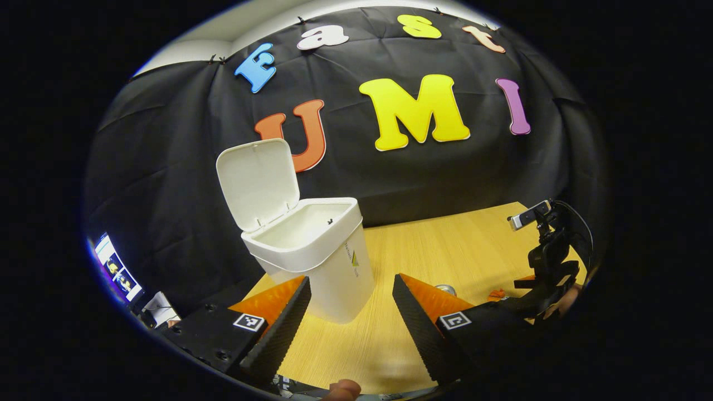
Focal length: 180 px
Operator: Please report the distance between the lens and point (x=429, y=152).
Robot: 527 mm from the camera.
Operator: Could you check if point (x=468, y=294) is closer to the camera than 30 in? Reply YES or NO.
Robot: YES
